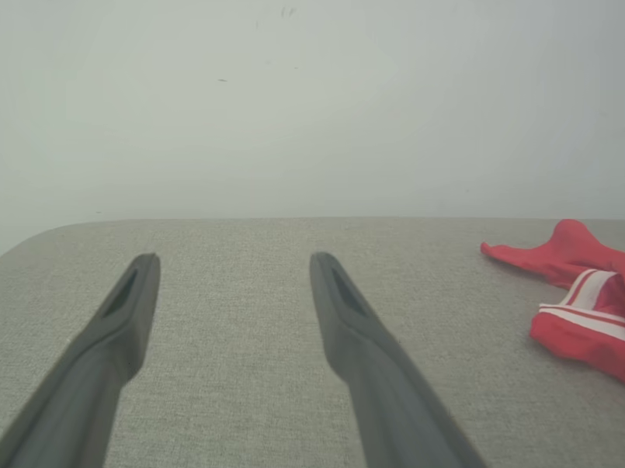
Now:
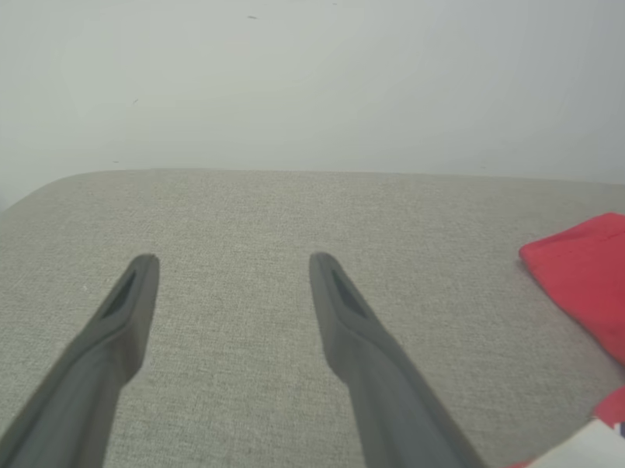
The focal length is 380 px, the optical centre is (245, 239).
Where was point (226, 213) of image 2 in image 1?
[201, 262]
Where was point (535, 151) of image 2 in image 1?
[486, 190]
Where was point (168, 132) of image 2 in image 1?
[147, 183]
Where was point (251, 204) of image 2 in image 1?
[225, 253]
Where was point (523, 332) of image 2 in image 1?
[467, 363]
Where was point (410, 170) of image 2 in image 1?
[375, 211]
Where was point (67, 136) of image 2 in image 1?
[48, 189]
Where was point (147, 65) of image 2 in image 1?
[126, 123]
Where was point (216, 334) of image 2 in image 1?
[192, 380]
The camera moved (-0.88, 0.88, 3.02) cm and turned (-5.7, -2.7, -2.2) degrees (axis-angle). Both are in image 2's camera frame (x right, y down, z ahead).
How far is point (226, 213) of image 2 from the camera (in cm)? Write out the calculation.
Match in image 1: (201, 262)
Lens distortion: small
Corrected for the turn = (201, 262) rotated by (5.7, 2.7, 2.2) degrees = (219, 223)
Parallax in y = 223 - 213 = 10 px
Pixels from centre = 223 - 239 = -16 px
Depth = (focal length · move down - pixels from centre · move ahead) / parallax = (380 · 0.88 - (-16) · 3.02) / 10 = (334.4 - (-48.32)) / 10 = 382.72 / 10 = 38.3 cm
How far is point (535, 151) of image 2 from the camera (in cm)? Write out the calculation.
Match in image 1: (486, 190)
Lens distortion: too large to triangulate
Estimated depth ≈ 59.4 cm
